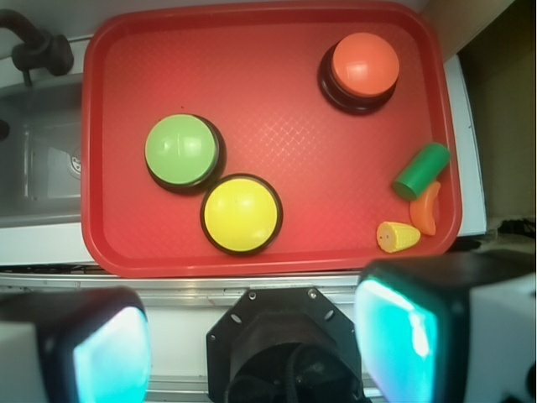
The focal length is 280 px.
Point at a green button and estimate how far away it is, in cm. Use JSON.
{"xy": [182, 150], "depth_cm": 27.7}
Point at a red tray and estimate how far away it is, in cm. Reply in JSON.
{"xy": [277, 101], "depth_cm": 31.0}
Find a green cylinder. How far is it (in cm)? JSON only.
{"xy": [421, 170], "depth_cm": 27.8}
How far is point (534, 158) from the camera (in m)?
0.251
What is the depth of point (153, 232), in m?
0.308
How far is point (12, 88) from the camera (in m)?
0.323
